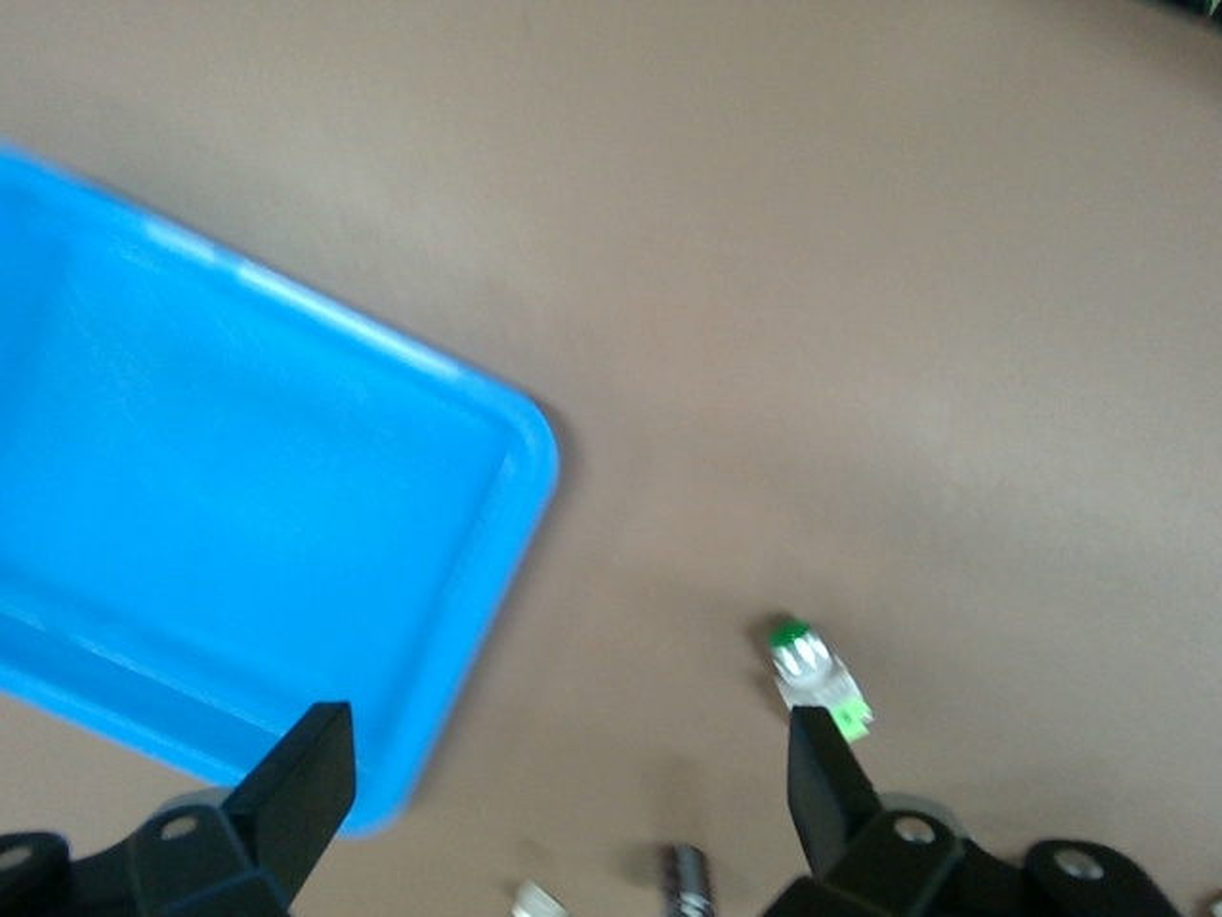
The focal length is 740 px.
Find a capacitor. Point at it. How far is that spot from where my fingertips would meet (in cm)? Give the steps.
Where the fingertips would meet: pixel (570, 746), depth ≈ 16.4 cm
Capacitor: pixel (684, 879), depth ≈ 40.0 cm
Ahead = object depth - fingertip depth = 40.0 - 16.4 = 23.6 cm
Right of the fingertips ≈ 4.7 cm
Down from the fingertips ≈ 16.3 cm
Distance = √(ahead² + right² + down²) = √(23.6² + 4.7² + 16.3²) = 29.1 cm
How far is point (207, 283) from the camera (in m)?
0.379
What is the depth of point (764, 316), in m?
0.385
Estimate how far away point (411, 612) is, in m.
0.410
